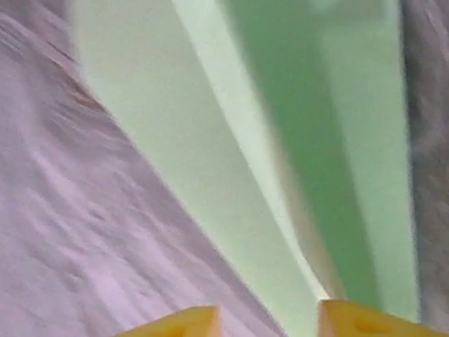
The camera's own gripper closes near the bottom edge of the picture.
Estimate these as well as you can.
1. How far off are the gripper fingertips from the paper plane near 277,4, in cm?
6.3 centimeters
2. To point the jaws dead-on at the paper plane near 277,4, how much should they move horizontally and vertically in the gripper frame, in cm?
0.2 centimeters right; 4.8 centimeters up
